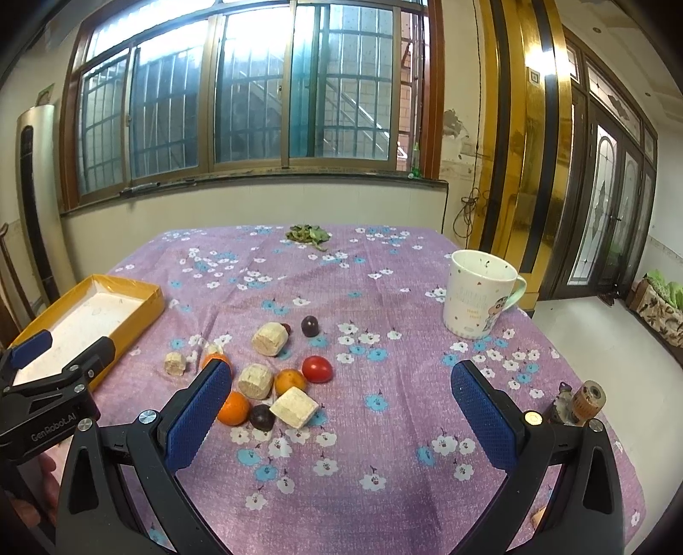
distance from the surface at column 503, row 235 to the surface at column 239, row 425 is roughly 144.1cm
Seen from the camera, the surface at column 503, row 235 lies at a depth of 119.2cm.
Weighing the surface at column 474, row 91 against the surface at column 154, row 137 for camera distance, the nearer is the surface at column 474, row 91.
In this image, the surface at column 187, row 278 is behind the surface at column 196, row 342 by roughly 15.4cm.
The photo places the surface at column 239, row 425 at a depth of 21.4cm.
